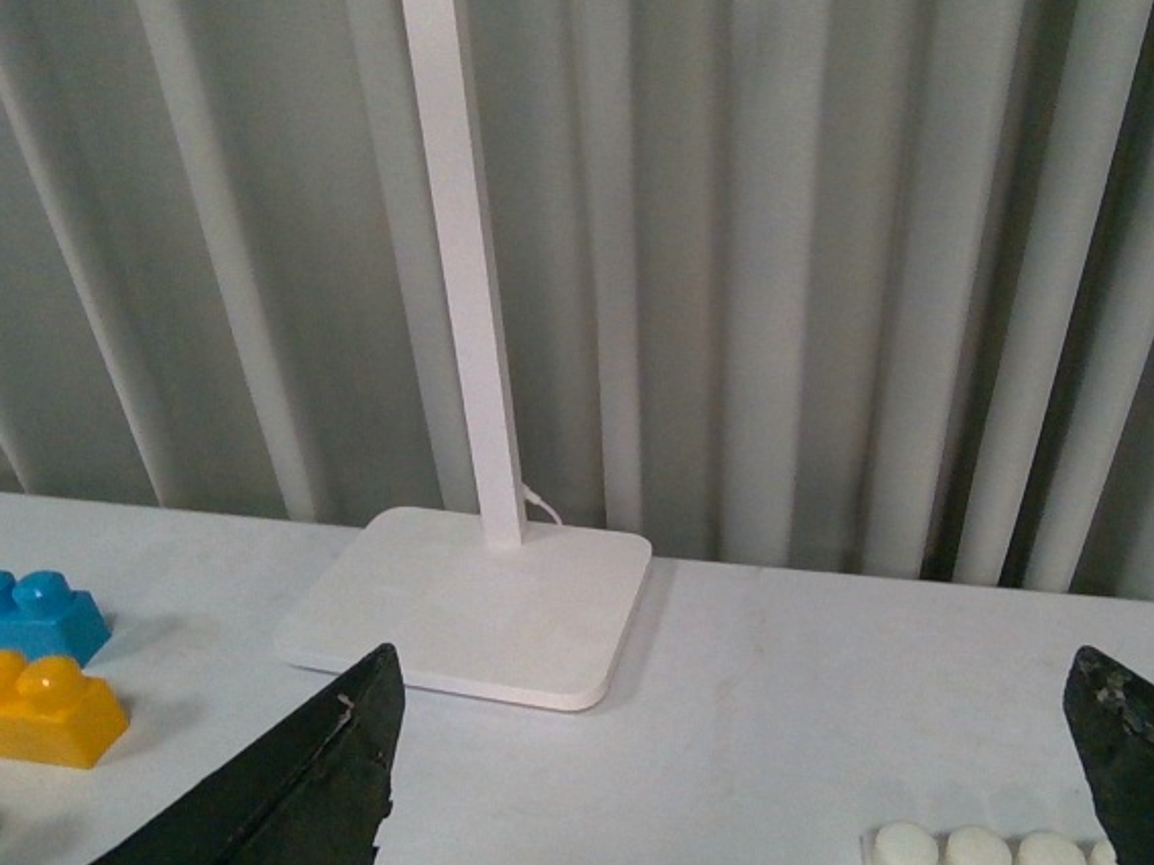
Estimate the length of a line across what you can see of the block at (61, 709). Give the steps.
Real size ≈ 5.6 cm
Edge pixels: (55, 763), (67, 658)
Apparent size = √((67 - 55)² + (763 - 658)²) = 106 px
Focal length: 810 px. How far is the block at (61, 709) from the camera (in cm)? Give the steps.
Depth = focal length × real size / apparent size = 810 × 5.6 / 106 = 42.8 cm
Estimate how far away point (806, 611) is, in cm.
52.6
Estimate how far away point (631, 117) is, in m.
0.48
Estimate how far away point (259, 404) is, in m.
0.62
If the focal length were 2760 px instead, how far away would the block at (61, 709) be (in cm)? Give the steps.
Depth = focal length × real size / apparent size = 2760 × 5.6 / 106 = 145.8 cm
